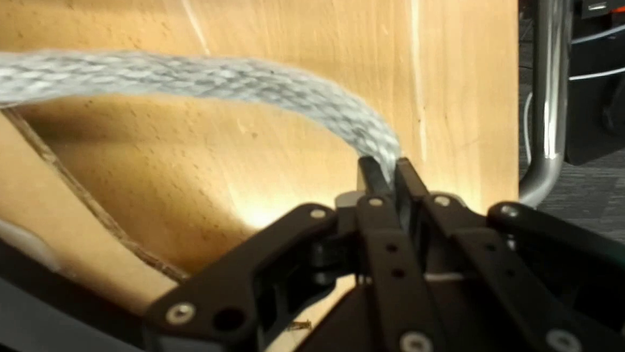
<question>Tell me which of point (610, 208) and point (220, 8) is more distant from the lens. Answer in a sentence.</question>
<answer>The farther one is point (610, 208).</answer>
<question>Check: point (55, 45) nearer than 50 centimeters to camera? (yes/no)</question>
<answer>Yes.</answer>
<question>What distance is point (296, 155) from the camera at? Tell me briefly.</question>
<answer>Estimated at 24.3 centimeters.</answer>
<question>From this vantage point, how far off is point (89, 17)? Tell me briefly.</question>
<answer>Looks like 20.3 centimeters.</answer>
<question>So how far away from us is point (125, 236) in this picture? Answer in a sentence.</question>
<answer>It's roughly 23.3 centimeters from the lens.</answer>
<question>Point (97, 186) — depth? Tell me briefly.</question>
<answer>About 22.9 centimeters.</answer>
